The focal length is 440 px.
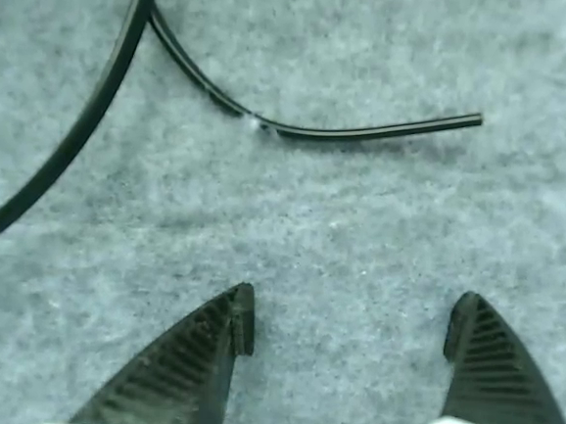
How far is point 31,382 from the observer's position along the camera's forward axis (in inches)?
4.96

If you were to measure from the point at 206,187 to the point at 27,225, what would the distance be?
0.174 ft

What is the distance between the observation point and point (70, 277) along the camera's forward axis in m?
0.126

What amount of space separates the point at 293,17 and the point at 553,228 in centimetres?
9.1

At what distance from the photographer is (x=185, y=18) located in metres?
0.127

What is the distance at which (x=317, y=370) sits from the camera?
120 millimetres

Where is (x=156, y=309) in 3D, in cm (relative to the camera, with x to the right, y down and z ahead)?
(-3.5, 2.7, 12.4)

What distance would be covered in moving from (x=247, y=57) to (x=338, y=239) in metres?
0.057

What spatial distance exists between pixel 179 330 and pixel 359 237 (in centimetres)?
5.3

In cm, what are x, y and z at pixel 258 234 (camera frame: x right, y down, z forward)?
(-0.7, 0.6, 12.2)

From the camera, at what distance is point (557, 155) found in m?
0.117

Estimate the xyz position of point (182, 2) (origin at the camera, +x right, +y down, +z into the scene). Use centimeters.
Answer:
(-2.9, -6.0, 12.7)

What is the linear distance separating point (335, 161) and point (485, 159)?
0.040m

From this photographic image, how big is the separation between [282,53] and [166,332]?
0.262ft

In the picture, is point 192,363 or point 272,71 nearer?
point 192,363

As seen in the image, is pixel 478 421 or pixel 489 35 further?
pixel 489 35

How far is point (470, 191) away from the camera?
11.8cm

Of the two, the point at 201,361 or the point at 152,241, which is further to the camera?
the point at 152,241

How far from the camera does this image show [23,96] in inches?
5.11

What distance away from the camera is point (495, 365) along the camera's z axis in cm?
9.2

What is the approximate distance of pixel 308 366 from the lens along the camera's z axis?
0.393 feet
